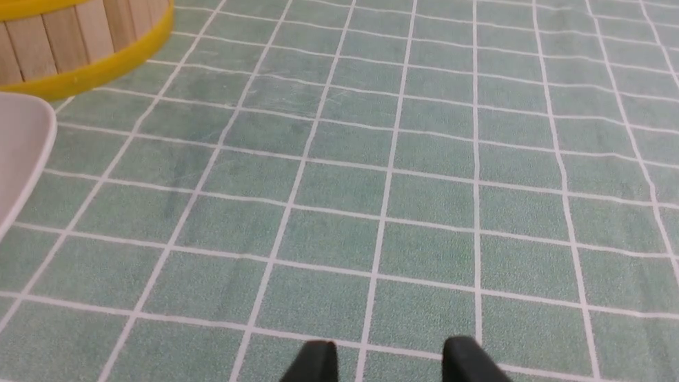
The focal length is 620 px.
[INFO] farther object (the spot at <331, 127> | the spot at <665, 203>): spot at <331, 127>
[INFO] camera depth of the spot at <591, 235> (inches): 11.5
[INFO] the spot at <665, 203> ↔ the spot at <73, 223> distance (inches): 11.4
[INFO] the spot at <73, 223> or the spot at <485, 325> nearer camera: spot at <485, 325>
